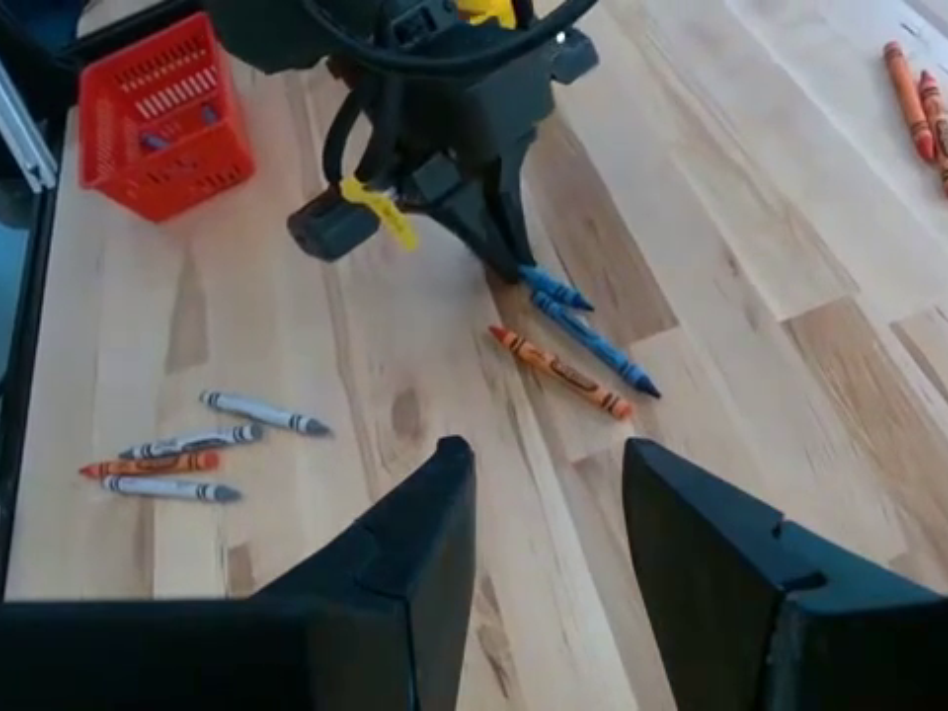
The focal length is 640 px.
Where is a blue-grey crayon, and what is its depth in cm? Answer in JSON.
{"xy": [593, 342], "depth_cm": 33.6}
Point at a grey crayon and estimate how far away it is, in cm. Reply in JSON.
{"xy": [234, 435], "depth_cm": 36.4}
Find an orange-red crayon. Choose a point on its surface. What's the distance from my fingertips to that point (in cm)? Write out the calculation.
Where the fingertips would meet: pixel (561, 465), depth ≈ 10.9 cm
Orange-red crayon: pixel (540, 362), depth ≈ 33.9 cm
Forward = object depth - fingertip depth = 33.9 - 10.9 = 23.0 cm
Right of the fingertips ≈ 1.1 cm
Down from the fingertips ≈ -1.5 cm
Distance = √(forward² + right² + down²) = √(23.0² + 1.1² + (-1.5)²) = 23.1 cm
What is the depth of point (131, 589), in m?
0.34
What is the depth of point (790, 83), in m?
0.40
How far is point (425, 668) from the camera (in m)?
0.06
